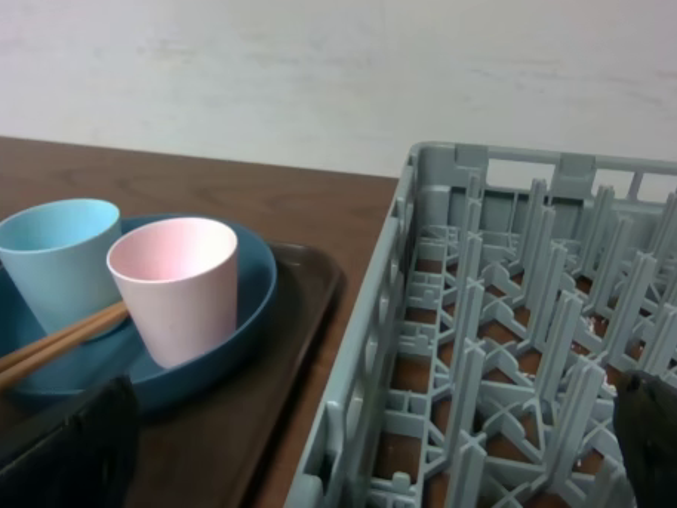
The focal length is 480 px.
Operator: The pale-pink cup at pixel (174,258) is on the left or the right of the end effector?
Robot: Left
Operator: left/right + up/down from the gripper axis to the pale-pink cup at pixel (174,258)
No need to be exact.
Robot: Left: 5 inches, then down: 3 inches
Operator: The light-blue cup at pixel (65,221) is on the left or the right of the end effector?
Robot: Left
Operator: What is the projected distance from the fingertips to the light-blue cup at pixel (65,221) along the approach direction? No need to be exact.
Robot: 9 inches
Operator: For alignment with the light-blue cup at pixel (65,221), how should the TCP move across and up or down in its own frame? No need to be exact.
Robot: Left: 8 inches, then down: 2 inches
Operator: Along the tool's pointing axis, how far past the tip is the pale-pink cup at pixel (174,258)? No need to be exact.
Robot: 9 inches
